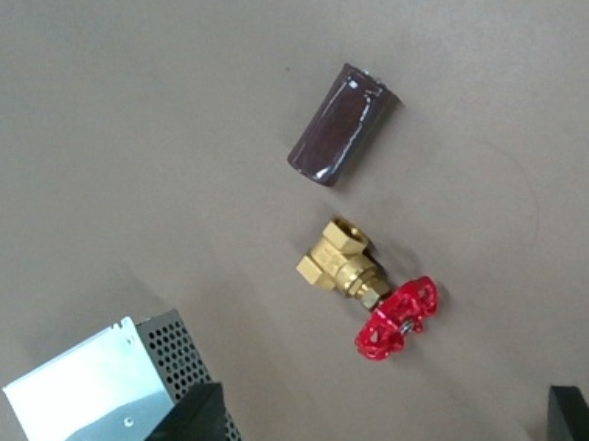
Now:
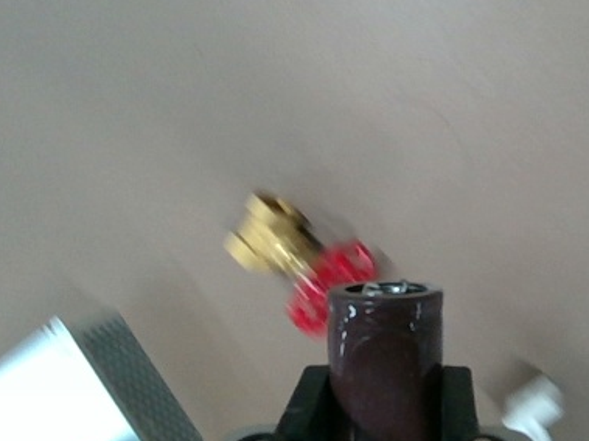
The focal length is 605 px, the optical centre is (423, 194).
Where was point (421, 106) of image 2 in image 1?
[499, 150]
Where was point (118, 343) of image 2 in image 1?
[177, 344]
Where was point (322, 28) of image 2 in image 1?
[409, 64]
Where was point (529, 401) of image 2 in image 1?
out of view
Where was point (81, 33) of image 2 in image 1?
[172, 41]
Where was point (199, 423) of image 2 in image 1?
[245, 428]
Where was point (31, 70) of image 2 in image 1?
[119, 71]
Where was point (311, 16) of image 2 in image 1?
[400, 51]
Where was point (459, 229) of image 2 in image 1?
[522, 271]
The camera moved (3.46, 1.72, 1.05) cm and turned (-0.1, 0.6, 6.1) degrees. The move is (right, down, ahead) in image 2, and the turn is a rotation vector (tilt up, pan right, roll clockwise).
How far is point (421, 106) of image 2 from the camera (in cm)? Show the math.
Same point in image 1: (499, 150)
Lens distortion: small
With the camera's turn undone = (499, 150) rotated by (0.1, -0.6, -6.1) degrees = (487, 142)
Parallax in x = 487 - 421 = 66 px
Pixels from centre = 487 - 423 = 64 px
Depth = (focal length × move right - pixels from centre × move ahead) / parallax = (605 × 3.46 - 64 × 1.05) / 66 = (2093.3 - 67.2) / 66 = 2026.1 / 66 = 30.7 cm
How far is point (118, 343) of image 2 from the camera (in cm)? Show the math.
Same point in image 1: (177, 344)
Lens distortion: small
With the camera's turn undone = (177, 344) rotated by (0.1, -0.6, -6.1) degrees = (187, 369)
Parallax in x = 187 - 118 = 69 px
Pixels from centre = 187 - 423 = -236 px
Depth = (focal length × move right - pixels from centre × move ahead) / parallax = (605 × 3.46 - (-236) × 1.05) / 69 = (2093.3 - (-247.8)) / 69 = 2341.1 / 69 = 33.9 cm
